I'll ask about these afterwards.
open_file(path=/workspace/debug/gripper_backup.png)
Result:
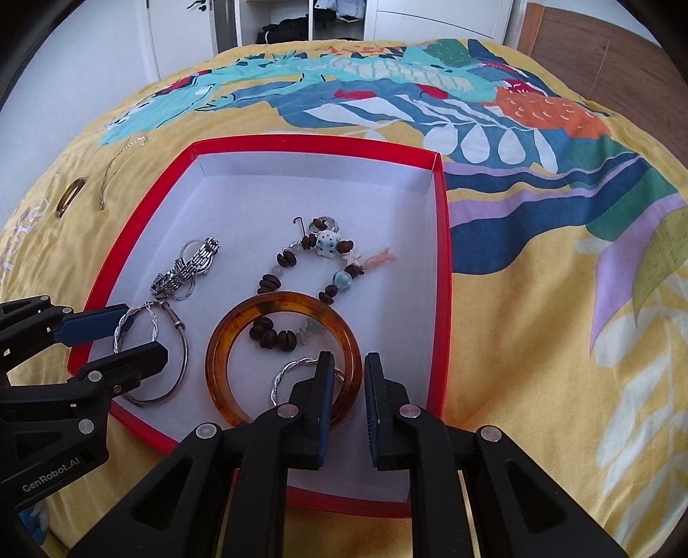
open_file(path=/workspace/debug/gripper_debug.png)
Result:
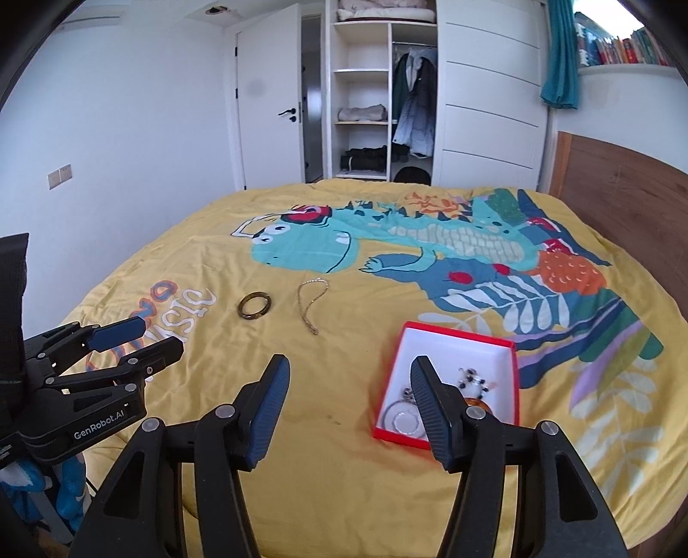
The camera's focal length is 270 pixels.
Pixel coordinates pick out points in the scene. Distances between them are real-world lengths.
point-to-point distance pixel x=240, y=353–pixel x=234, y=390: 8.1 cm.
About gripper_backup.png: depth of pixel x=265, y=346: 12.9 cm.
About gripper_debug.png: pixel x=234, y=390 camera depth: 37.3 cm.
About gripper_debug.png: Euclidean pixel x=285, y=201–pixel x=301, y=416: 98.8 cm.
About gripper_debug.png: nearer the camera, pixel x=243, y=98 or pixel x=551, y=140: Pixel x=551, y=140.
